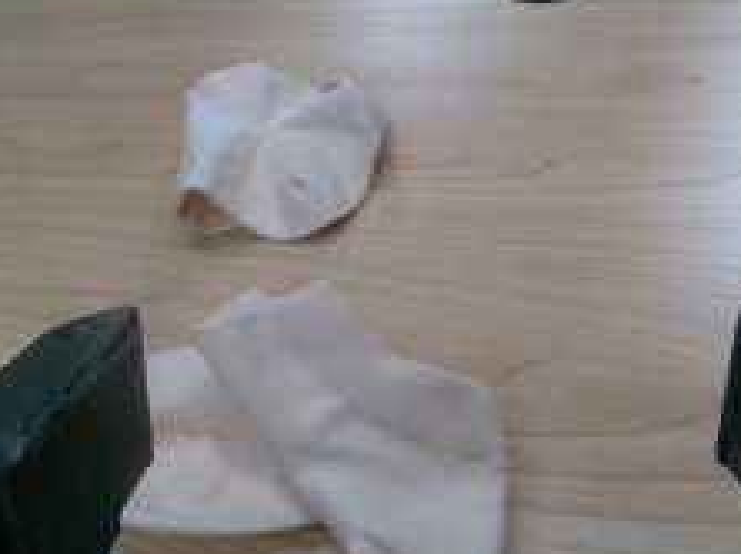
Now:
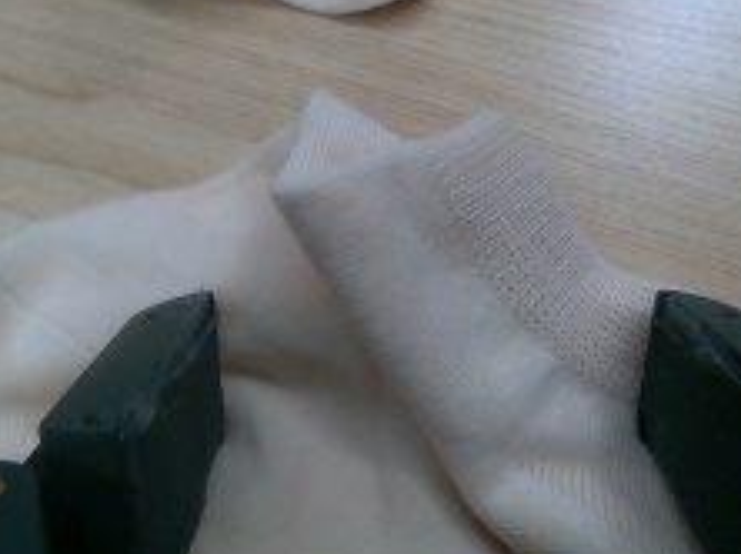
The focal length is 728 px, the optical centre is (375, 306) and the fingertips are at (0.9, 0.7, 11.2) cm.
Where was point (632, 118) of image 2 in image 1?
[455, 271]
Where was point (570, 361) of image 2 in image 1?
[354, 406]
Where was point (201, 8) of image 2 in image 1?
[224, 247]
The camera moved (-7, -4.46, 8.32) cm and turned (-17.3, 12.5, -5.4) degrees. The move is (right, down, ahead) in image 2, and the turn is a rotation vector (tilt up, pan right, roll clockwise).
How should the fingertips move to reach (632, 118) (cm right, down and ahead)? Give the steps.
Match in image 1: (455, 271)
Lens distortion: small
With the camera's turn undone = (455, 271) rotated by (17.3, -12.5, 5.4) degrees = (309, 40)
Disparity in x = 309 - 632 = -323 px
Pixels from centre = 309 - 375 = -66 px
Depth = (focal length * move right - pixels from centre * move ahead) / disparity = (728 * (-7) - (-66) * 8.32) / (-323) = (-5096 - (-549.12)) / (-323) = -4546.88 / (-323) = 14.1 cm
Right of the camera = (x - centre x) * depth / focal length = (632 - 375) * 14.1 / 728 = 5.0 cm
Down from the camera = (y - centre y) * depth / focal length = (118 - 306) * 14.1 / 728 = -3.6 cm
Offset = (right, down, depth) - fingertips = (5.0, -3.6, 14.1) - (0.9, 0.7, 11.2) = (4.1, -4.3, 2.9) cm
Would the fingertips close on that exact spot? no
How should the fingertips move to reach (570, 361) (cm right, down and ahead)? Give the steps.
Match in image 1: (354, 406)
Lens distortion: small
With the camera's turn undone = (354, 406) rotated by (17.3, -12.5, 5.4) degrees = (191, 173)
Disparity in x = 191 - 570 = -379 px
Pixels from centre = 191 - 375 = -184 px
Depth = (focal length * move right - pixels from centre * move ahead) / disparity = (728 * (-7) - (-184) * 8.32) / (-379) = (-5096 - (-1530.88)) / (-379) = -3565.12 / (-379) = 9.4 cm
Right of the camera = (x - centre x) * depth / focal length = (570 - 375) * 9.4 / 728 = 2.5 cm
Down from the camera = (y - centre y) * depth / focal length = (361 - 306) * 9.4 / 728 = 0.7 cm
Offset = (right, down, depth) - fingertips = (2.5, 0.7, 9.4) - (0.9, 0.7, 11.2) = (1.6, 0.0, -1.8) cm
Would the fingertips close on that exact spot? yes
